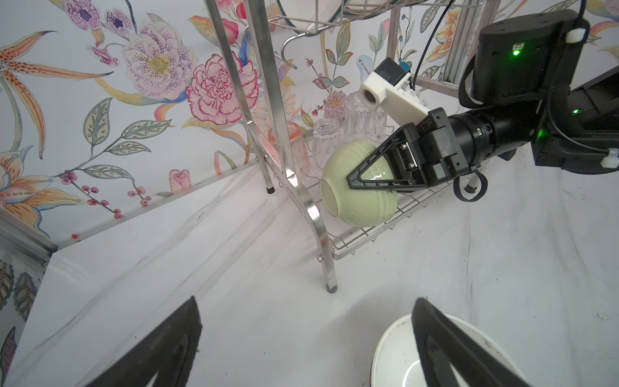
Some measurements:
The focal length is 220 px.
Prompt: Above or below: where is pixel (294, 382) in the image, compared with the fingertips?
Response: below

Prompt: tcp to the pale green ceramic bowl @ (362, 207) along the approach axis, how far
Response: ~6.3 inches

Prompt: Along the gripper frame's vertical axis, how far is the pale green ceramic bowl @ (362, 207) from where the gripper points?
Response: down: 1.9 inches

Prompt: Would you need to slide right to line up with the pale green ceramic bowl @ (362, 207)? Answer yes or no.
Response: yes

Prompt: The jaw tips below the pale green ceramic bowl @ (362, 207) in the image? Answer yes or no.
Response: yes

